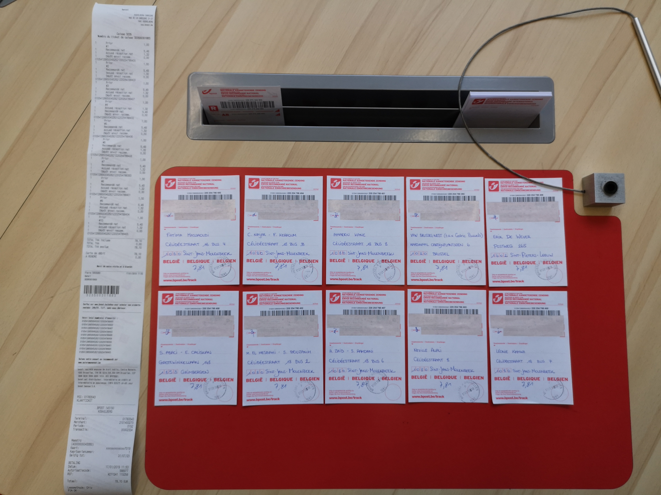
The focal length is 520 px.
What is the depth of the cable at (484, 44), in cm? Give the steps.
Edge pixels: (457, 94), (660, 94)
Actual size ≈ 28.1 cm
Size in the image = 660 − 457 = 203 px
Depth = focal length × actual size / size in the image = 520 × 28.1 / 203 = 72.0 cm
